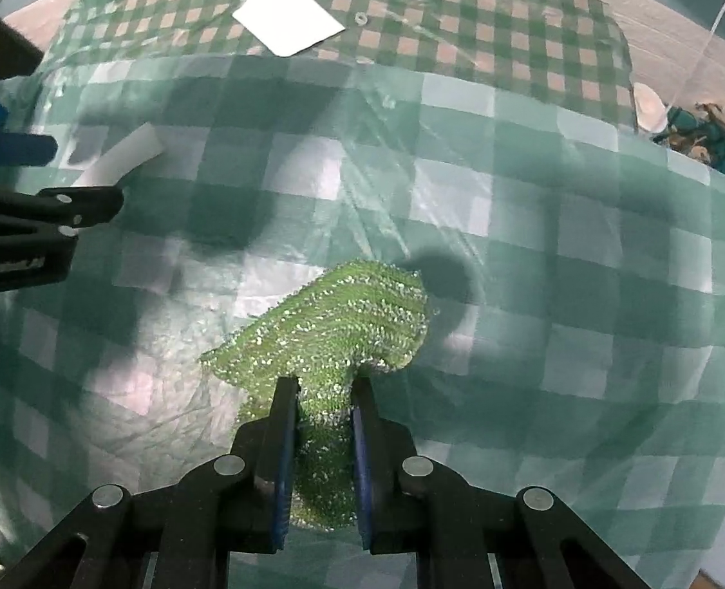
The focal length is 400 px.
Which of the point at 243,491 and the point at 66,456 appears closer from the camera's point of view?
the point at 243,491

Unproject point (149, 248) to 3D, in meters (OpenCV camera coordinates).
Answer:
(-0.102, -0.022, 0.171)

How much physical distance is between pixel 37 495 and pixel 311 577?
0.180 metres

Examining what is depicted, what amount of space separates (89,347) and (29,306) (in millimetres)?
58

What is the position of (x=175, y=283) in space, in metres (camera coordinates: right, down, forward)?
(-0.086, -0.005, 0.169)

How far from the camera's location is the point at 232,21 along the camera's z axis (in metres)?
0.540

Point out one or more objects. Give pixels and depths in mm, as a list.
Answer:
- sparkly green scrubbing cloth (333, 317): 115 mm

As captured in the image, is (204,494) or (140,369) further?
(140,369)

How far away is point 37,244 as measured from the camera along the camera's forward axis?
0.094m

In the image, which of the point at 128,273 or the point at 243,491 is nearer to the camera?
the point at 243,491

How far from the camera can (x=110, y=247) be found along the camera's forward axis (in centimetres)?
17.2

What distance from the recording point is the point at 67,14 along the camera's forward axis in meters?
0.553

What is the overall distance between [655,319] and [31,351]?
336 millimetres

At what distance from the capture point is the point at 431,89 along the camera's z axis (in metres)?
0.169

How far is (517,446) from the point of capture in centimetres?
15.5

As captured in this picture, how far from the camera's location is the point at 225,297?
16.7cm

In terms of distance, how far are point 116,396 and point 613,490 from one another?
252mm

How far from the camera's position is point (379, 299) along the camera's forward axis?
11.4 cm
